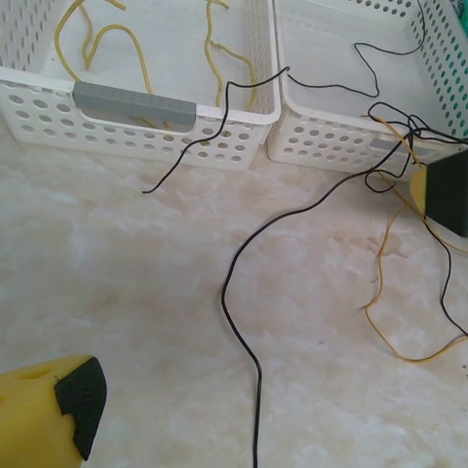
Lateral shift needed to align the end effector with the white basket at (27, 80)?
left 169mm
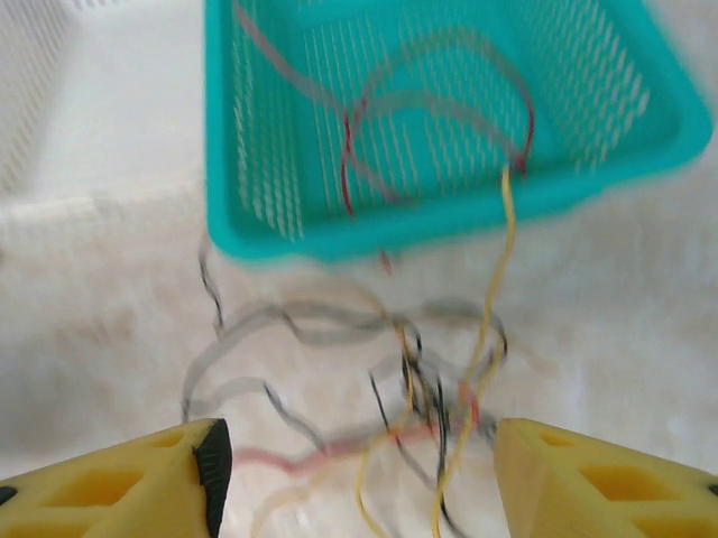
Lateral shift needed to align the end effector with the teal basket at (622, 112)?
right 153mm
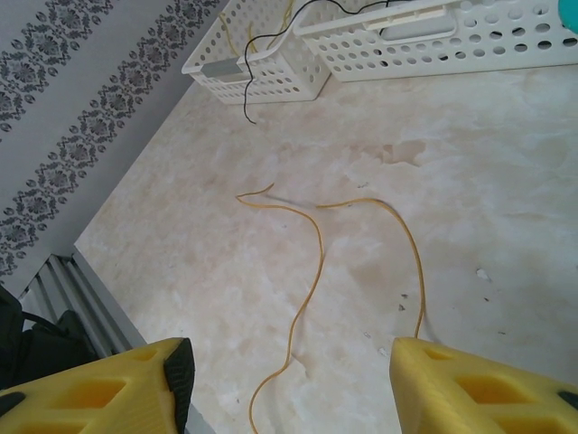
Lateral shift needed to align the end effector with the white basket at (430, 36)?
right 115mm
